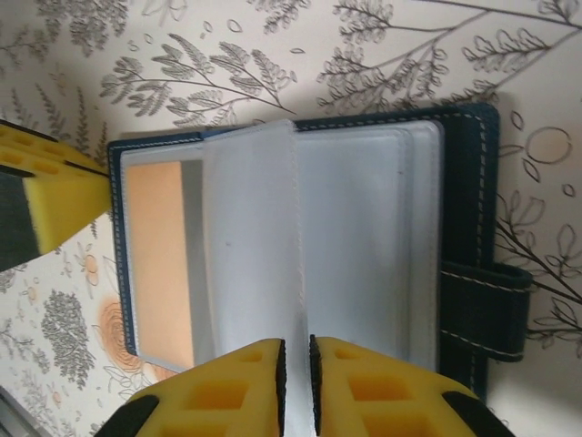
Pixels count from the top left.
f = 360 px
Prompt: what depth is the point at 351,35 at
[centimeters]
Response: 10.7 centimeters.

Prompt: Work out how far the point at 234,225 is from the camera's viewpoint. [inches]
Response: 5.0 inches.

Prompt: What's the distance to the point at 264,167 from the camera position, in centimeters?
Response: 11.8 centimeters.

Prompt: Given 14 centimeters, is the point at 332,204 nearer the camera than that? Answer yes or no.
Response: Yes.

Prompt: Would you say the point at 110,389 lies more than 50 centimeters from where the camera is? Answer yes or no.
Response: No.

